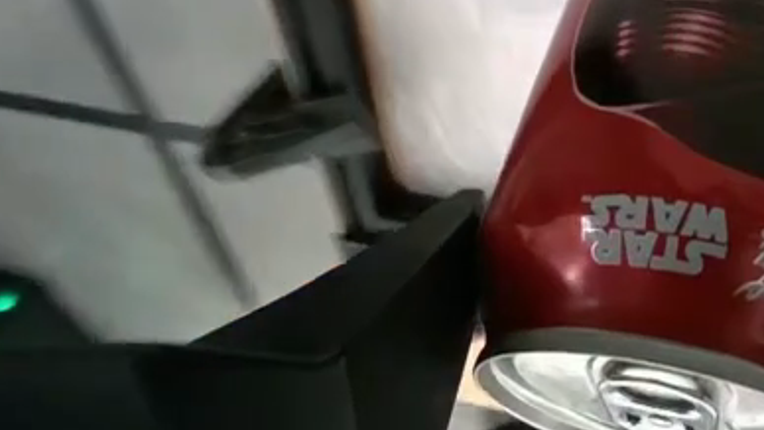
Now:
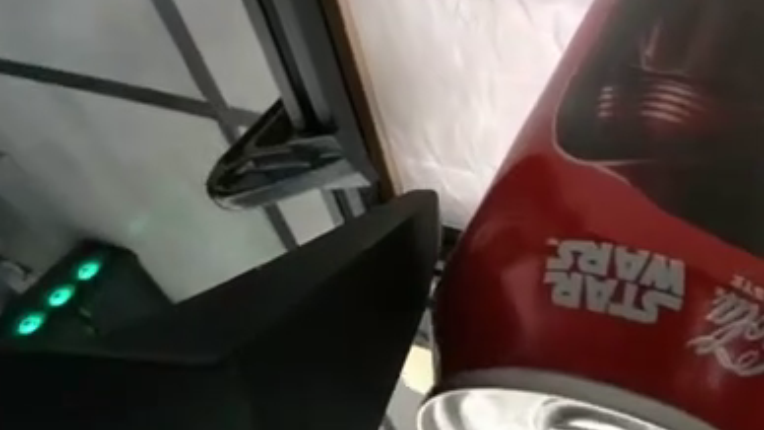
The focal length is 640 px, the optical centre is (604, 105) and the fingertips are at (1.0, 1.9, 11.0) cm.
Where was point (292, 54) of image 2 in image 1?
[297, 9]
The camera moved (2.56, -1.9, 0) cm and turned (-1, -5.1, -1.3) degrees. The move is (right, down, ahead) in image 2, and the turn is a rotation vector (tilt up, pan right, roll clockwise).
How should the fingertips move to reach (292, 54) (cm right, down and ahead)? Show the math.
Same point in image 1: (297, 9)
Lens distortion: small
Without the rotation = (297, 9) rotated by (1, 5.1, 1.3) degrees = (366, -5)
Shift in x = 366 - 292 = 74 px
Pixels from centre = 366 - 604 = -238 px
Depth = (focal length × move right - pixels from centre × move ahead) / shift = (640 × 2.56 - (-238) × 0) / 74 = (1638.4 - 0) / 74 = 1638.4 / 74 = 22.1 cm
Right of the camera = (x - centre x) × depth / focal length = (292 - 604) × 22.1 / 640 = -10.8 cm
Down from the camera = (y - centre y) × depth / focal length = (54 - 105) × 22.1 / 640 = -1.8 cm
From the fingertips = (right, down, depth) - fingertips = (-10.8, -1.8, 22.1) - (1.0, 1.9, 11.0) = (-11.8, -3.7, 11.1) cm
Would the fingertips close on that exact spot? no
